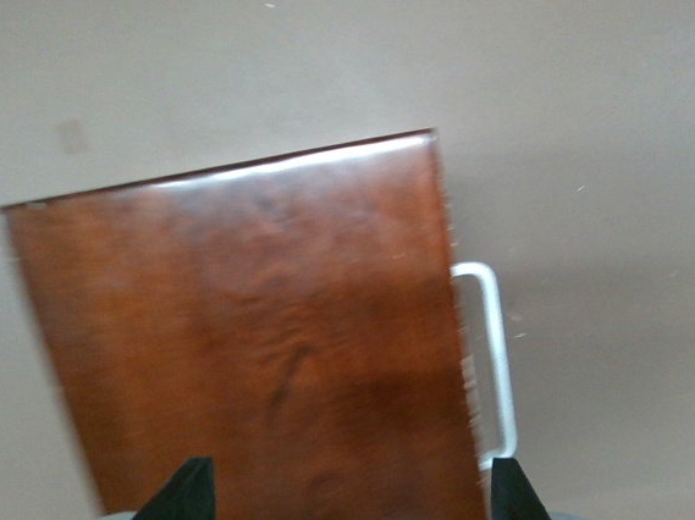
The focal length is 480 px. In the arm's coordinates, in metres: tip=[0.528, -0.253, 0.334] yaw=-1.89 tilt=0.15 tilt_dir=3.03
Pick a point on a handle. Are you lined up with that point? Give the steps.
Handle: at (481, 271)
Going straight down, the gripper lands at: (357, 347)
Offset right in the picture ≈ 0.128 m
Offset up in the picture ≈ 0.008 m
Picture right, in the arm's axes = (cos(yaw), sin(yaw)) = (cos(-1.89), sin(-1.89)) = (-0.314, -0.949)
Picture up, in the arm's axes = (-sin(yaw), cos(yaw)) = (0.949, -0.314)
Move = offset right × picture right + offset up × picture up = 0.128 × (-0.314, -0.949) + 0.008 × (0.949, -0.314) = (-0.033, -0.124) m
New position = tip + move = (0.528, -0.253) + (-0.033, -0.124) = (0.495, -0.377) m
Distance to move = √((-0.033)² + (-0.124)²) = 0.128 m
Lined up (within 0.02 m)? 0.128 ≥ 0.02, so no
